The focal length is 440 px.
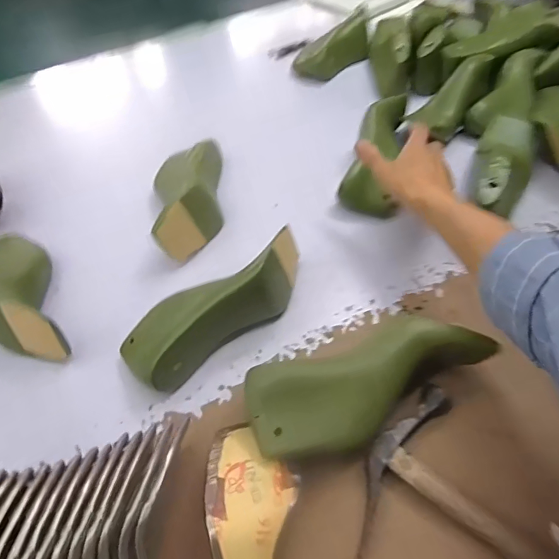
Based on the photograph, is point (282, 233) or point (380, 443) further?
point (282, 233)

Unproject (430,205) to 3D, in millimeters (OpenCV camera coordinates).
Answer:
(153, -74, 440)

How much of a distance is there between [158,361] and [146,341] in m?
0.04

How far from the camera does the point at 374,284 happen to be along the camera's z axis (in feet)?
1.73

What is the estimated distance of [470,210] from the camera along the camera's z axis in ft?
1.33

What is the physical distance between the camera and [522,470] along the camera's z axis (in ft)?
1.22

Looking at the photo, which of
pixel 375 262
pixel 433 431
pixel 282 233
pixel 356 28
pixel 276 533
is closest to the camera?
pixel 276 533

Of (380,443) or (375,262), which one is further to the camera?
(375,262)

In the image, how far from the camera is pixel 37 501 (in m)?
0.32

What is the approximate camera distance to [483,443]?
0.39 m

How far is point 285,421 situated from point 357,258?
0.26 m

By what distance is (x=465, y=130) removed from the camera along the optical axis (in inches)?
28.55

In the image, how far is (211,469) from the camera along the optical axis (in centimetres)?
35.7

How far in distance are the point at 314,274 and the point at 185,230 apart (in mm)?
169

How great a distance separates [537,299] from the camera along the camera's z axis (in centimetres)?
31.4

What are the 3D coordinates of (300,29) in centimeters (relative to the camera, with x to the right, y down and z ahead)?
(5.7, -67.6, 117.7)

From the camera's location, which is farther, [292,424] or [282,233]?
[282,233]

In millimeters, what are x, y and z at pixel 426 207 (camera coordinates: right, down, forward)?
(151, -74, 445)

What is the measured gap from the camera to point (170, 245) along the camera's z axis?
0.53 meters

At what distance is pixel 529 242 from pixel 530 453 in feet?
0.61

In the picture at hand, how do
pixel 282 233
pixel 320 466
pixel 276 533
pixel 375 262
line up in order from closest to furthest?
pixel 276 533 → pixel 320 466 → pixel 282 233 → pixel 375 262

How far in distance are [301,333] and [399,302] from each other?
0.12 meters

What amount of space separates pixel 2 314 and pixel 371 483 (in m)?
0.39
